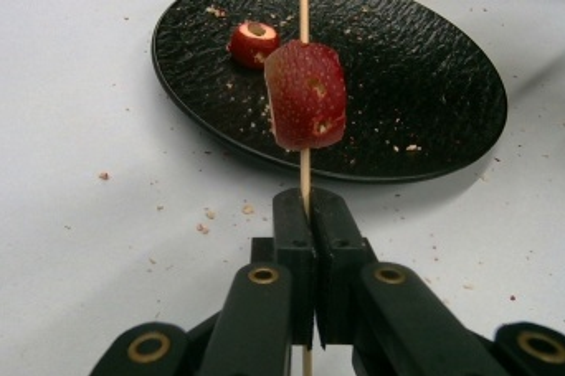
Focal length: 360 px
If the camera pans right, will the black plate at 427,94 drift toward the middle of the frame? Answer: yes
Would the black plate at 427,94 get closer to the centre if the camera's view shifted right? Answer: yes
